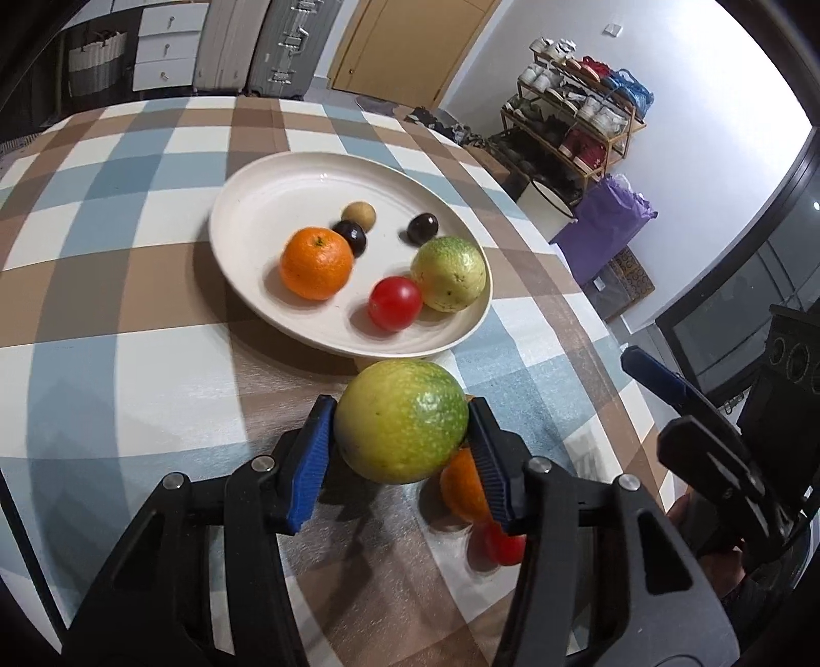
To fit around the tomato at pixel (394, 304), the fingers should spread 3 cm.
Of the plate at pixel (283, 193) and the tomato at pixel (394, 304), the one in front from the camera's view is the tomato.
